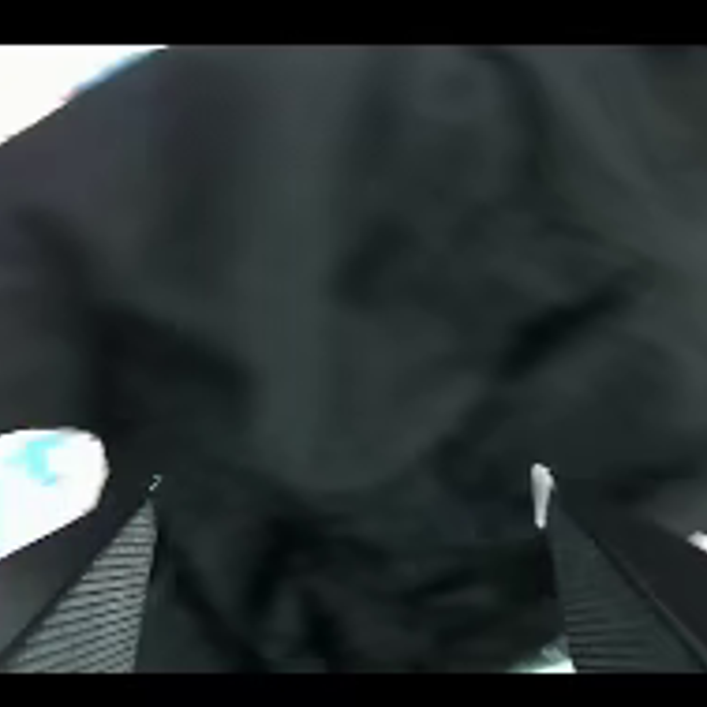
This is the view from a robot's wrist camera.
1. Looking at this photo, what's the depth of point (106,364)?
33.4 centimeters
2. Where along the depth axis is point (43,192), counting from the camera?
31.5 centimeters
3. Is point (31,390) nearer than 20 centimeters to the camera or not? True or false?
false
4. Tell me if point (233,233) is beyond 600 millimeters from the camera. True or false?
false
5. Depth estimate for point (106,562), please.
13.1 centimeters
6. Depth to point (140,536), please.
14.1 centimeters
